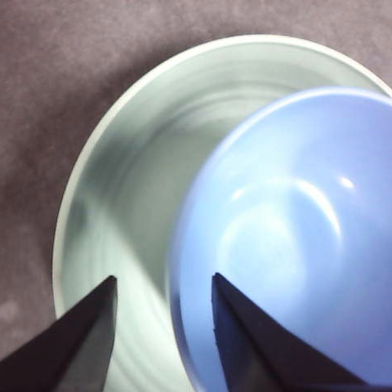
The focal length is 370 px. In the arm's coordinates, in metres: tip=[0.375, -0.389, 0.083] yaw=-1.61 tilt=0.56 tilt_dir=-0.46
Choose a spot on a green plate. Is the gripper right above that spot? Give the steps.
Green plate: at (128, 188)
Going straight down, the gripper lands at: (169, 285)
Gap right in the picture ~ -0.009 m
Gap up in the picture ~ 0.040 m
Picture right, in the arm's axes = (cos(yaw), sin(yaw)) = (cos(-1.61), sin(-1.61)) = (-0.039, -0.999)
Picture up, in the arm's axes = (-sin(yaw), cos(yaw)) = (0.999, -0.039)
Move = gap right * picture right + gap up * picture up = -0.009 * (-0.039, -0.999) + 0.040 * (0.999, -0.039) = (0.040, 0.007) m
Goal = tip + move = (0.375, -0.389) + (0.040, 0.007) = (0.415, -0.382) m
Distance to move = sqrt(0.040**2 + 0.007**2) = 0.041 m
Lined up (within 0.02 m)? 0.041 >= 0.02, so no
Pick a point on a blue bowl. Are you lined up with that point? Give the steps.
Blue bowl: at (307, 246)
Going straight down, the gripper lands at: (169, 285)
Gap right in the picture ~ 0.080 m
Gap up in the picture ~ 0.013 m
Picture right, in the arm's axes = (cos(yaw), sin(yaw)) = (cos(-1.61), sin(-1.61)) = (-0.039, -0.999)
Picture up, in the arm's axes = (-sin(yaw), cos(yaw)) = (0.999, -0.039)
Move = gap right * picture right + gap up * picture up = 0.080 * (-0.039, -0.999) + 0.013 * (0.999, -0.039) = (0.010, -0.080) m
Goal = tip + move = (0.375, -0.389) + (0.010, -0.080) = (0.385, -0.469) m
Distance to move = sqrt(0.010**2 + (-0.080)**2) = 0.081 m
Lined up (within 0.02 m)? 0.081 >= 0.02, so no
